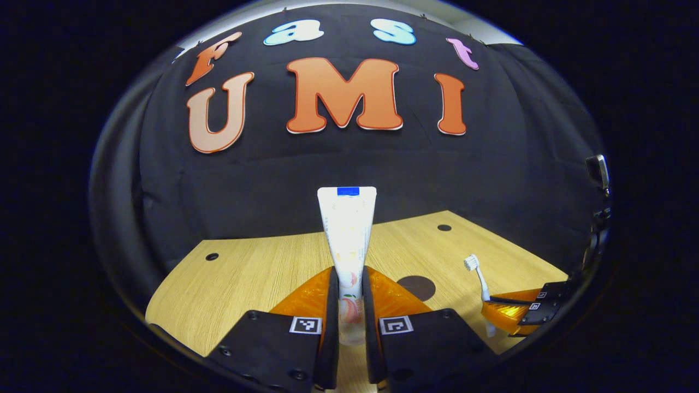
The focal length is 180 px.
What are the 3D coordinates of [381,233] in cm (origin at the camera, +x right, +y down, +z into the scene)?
(11.6, 12.9, 58.8)

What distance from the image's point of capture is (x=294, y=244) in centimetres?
56.1

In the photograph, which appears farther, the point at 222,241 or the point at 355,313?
the point at 222,241

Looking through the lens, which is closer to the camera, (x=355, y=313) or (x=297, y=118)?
(x=355, y=313)

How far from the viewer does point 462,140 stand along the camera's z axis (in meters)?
0.603

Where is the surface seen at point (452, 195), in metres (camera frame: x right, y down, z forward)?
(0.466, -0.028, 0.686)

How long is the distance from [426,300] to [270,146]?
621 mm

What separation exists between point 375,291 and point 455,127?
2.465 feet

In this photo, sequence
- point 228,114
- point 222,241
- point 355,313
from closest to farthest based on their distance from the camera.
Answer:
point 355,313 → point 228,114 → point 222,241

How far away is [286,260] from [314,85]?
611mm

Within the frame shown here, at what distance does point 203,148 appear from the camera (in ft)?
1.362

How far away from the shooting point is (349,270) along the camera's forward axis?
0.119 m

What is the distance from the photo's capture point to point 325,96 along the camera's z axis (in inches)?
17.52

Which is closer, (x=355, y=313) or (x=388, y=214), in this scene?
(x=355, y=313)

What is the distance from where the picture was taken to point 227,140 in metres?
0.432

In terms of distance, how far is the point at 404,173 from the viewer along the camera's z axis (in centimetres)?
59.6

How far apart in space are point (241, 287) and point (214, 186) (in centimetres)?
39.4

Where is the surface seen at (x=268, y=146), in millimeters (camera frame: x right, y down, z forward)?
(-246, -192, 477)

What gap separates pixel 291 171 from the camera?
0.526 meters

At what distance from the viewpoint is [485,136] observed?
60.7 cm

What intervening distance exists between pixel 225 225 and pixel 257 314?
0.653 m

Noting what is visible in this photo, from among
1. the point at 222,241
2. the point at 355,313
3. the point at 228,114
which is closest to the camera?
the point at 355,313

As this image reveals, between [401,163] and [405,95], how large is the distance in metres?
0.288
